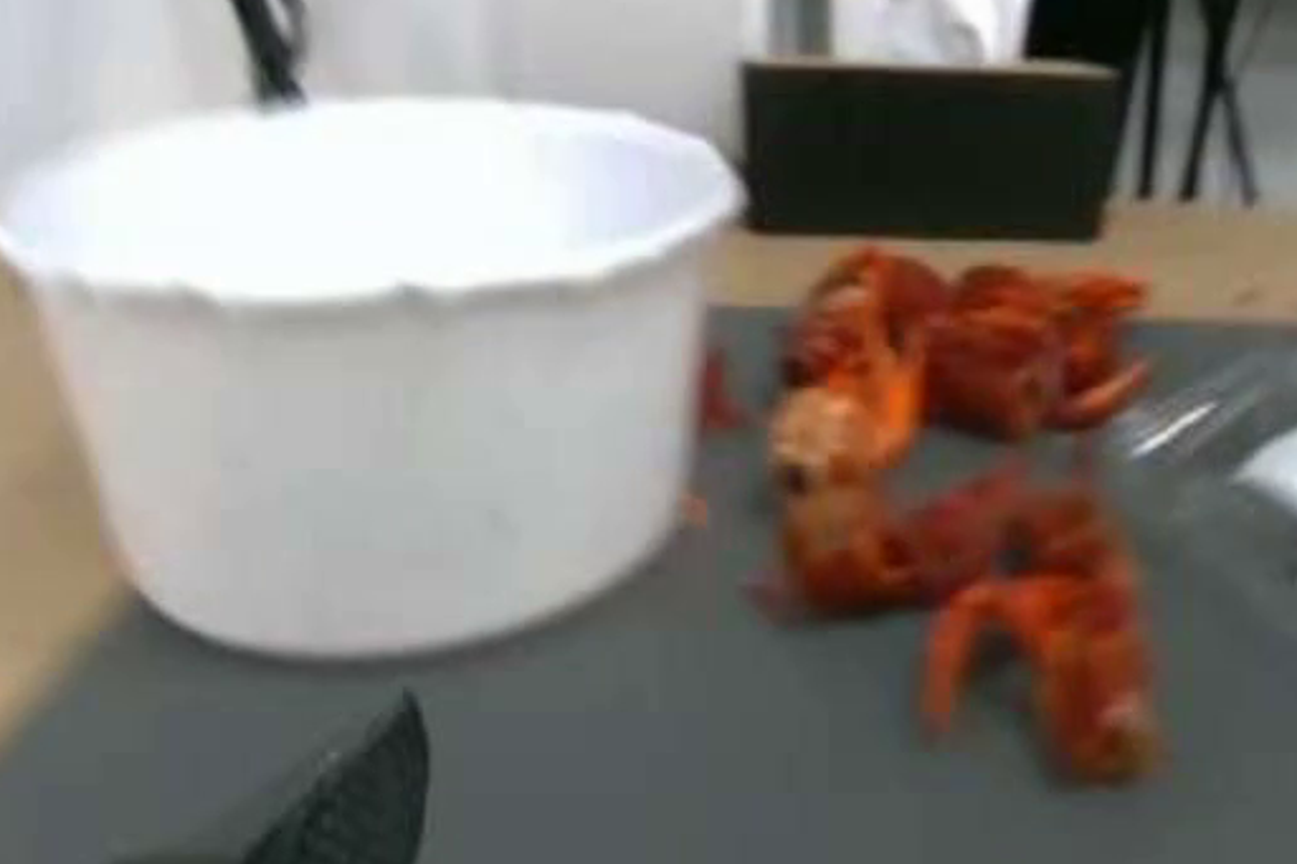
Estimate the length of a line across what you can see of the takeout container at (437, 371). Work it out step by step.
True size ≈ 18.5 cm
Endpoints: (69, 401), (698, 350)
Apparent size = sqrt((698 - 69)^2 + (401 - 350)^2) = 631 px
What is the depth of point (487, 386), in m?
0.336
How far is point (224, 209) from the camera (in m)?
0.457
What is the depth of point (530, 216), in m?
0.504
